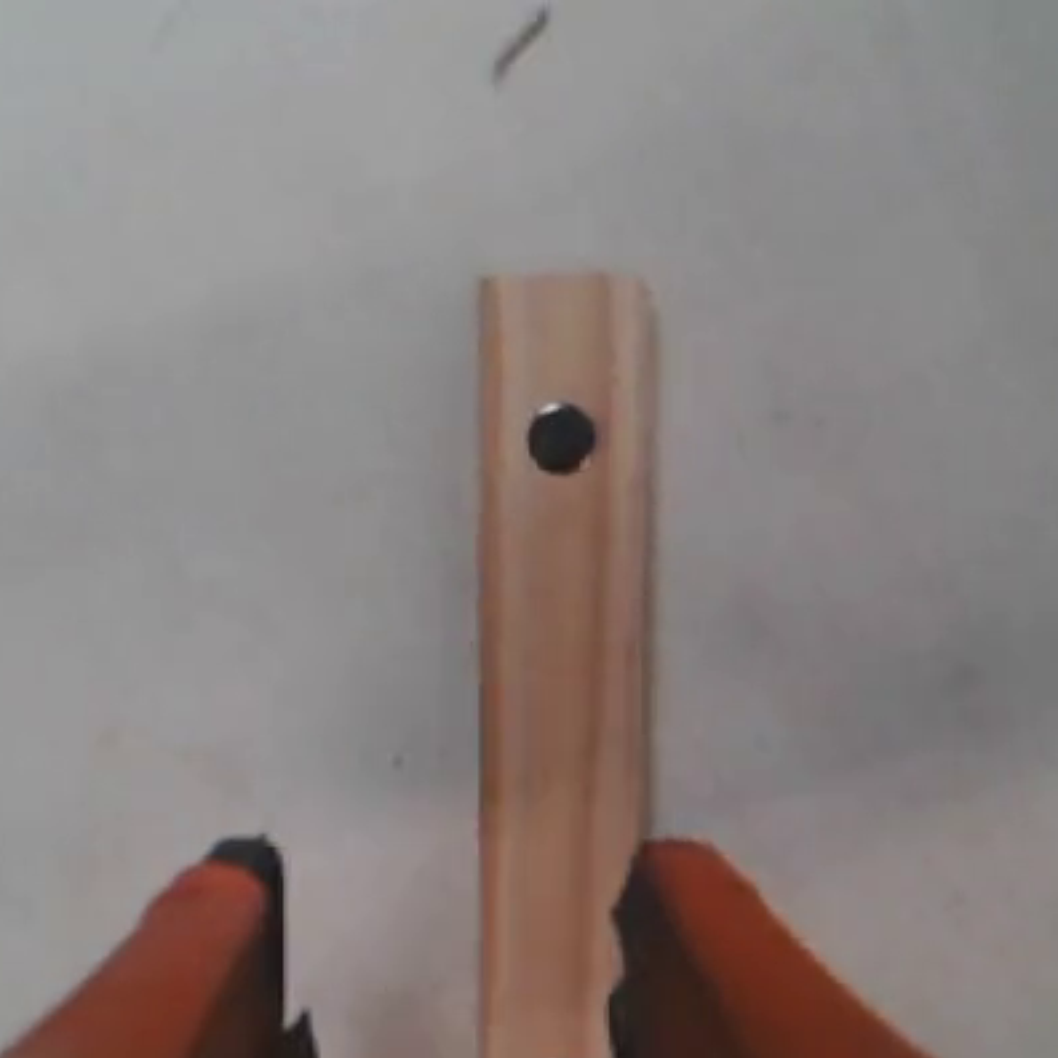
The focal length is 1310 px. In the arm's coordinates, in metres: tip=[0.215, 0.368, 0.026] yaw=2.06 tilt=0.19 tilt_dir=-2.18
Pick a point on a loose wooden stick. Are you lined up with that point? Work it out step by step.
Loose wooden stick: at (567, 695)
Spot straight below the gripper: (484, 811)
Error right in the picture ≈ 0.009 m
Error up in the picture ≈ 0.015 m
Picture right, in the arm's axes = (cos(yaw), sin(yaw)) = (cos(2.06), sin(2.06)) = (-0.470, 0.883)
Picture up, in the arm's axes = (-sin(yaw), cos(yaw)) = (-0.883, -0.470)
Move = error right × picture right + error up × picture up = 0.009 × (-0.470, 0.883) + 0.015 × (-0.883, -0.470) = (-0.017, 0.001) m
New position = tip + move = (0.215, 0.368) + (-0.017, 0.001) = (0.198, 0.369) m
Length of the move = √((-0.017)² + 0.001²) = 0.017 m
Lined up (within 0.02 m)? 0.017 < 0.02, so yes
